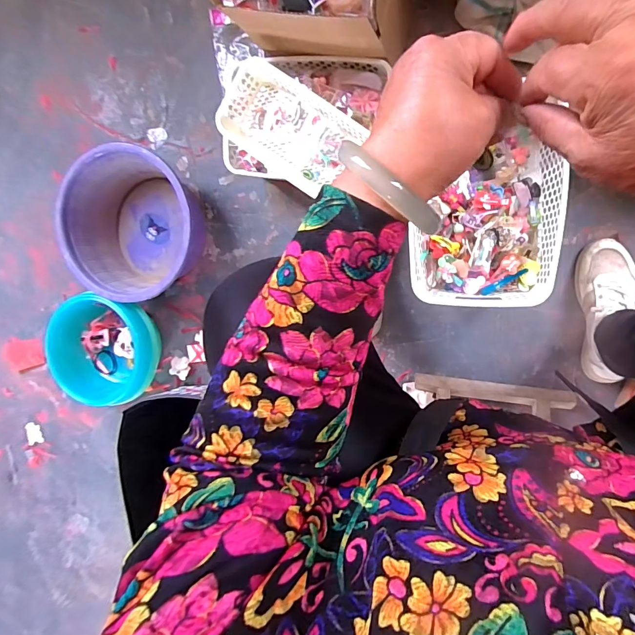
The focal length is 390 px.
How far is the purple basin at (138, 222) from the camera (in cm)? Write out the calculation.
Edge pixels: (127, 142), (127, 303)
Actual size ≈ 31.7 cm
Size in pixels = 303 - 142 = 161 px
Distance = focal length * actual size / size in pixels = 390 * 31.7 / 161 = 76.8 cm
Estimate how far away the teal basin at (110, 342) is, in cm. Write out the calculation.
Edge pixels: (44, 349), (161, 349)
Actual size ≈ 24.9 cm
Size in pixels = 161 - 44 = 117 px
Distance = focal length * actual size / size in pixels = 390 * 24.9 / 117 = 83.0 cm
